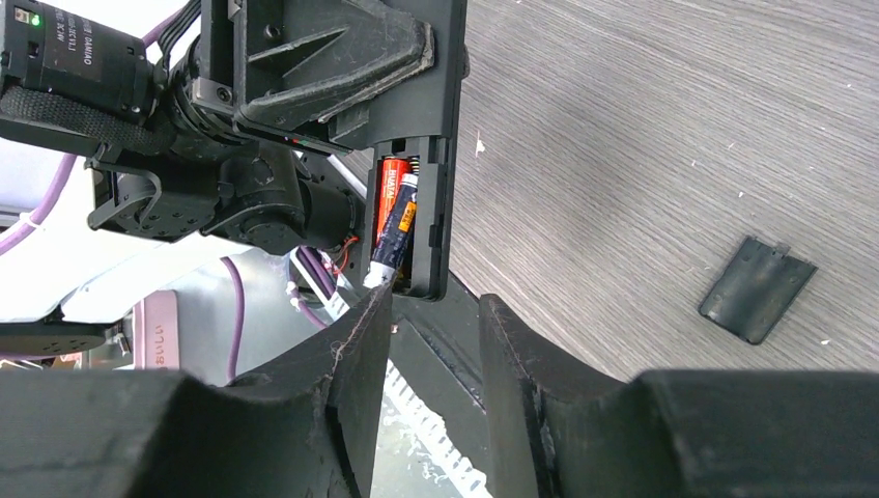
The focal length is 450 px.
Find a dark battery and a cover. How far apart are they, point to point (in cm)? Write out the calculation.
Dark battery: pixel (394, 239), depth ≈ 15.6 cm
Cover: pixel (757, 287), depth ≈ 26.3 cm
Gap across the image ≈ 20.5 cm
Depth gap = 26.3 - 15.6 = 10.7 cm
Distance = √(gap across the image² + depth gap²) = √(20.5² + 10.7²) = 23.1 cm
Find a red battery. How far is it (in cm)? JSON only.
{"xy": [391, 178], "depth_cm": 16.2}
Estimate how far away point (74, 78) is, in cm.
20.2
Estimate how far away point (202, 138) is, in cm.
25.1
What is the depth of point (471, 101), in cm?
39.7
